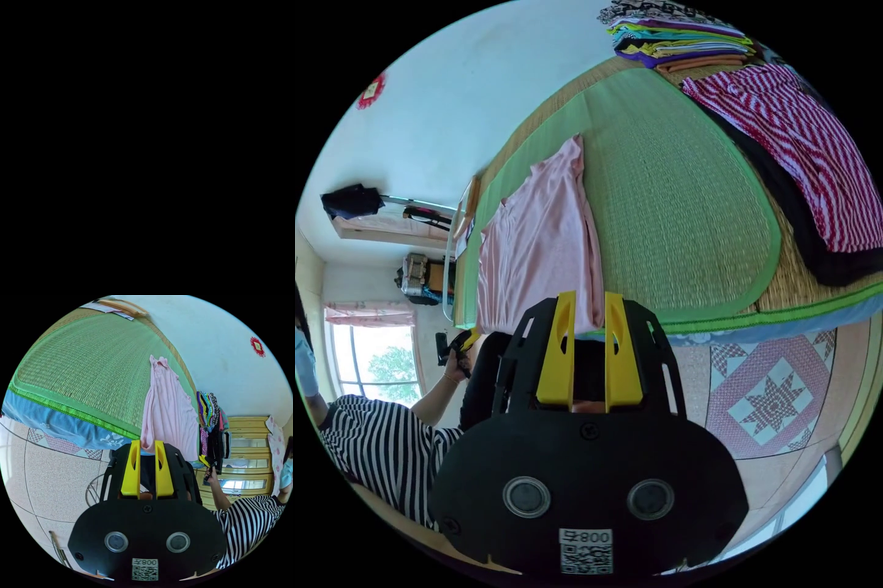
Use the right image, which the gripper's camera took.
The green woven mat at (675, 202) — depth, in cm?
about 25.6 centimeters
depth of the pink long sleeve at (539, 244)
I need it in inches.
about 18.6 inches
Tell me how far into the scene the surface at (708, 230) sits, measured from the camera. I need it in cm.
about 22.3 centimeters
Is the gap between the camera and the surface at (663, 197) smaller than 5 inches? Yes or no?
no
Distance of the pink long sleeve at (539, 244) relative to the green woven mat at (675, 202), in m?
about 0.370 meters
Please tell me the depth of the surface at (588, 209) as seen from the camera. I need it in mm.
about 370 millimeters
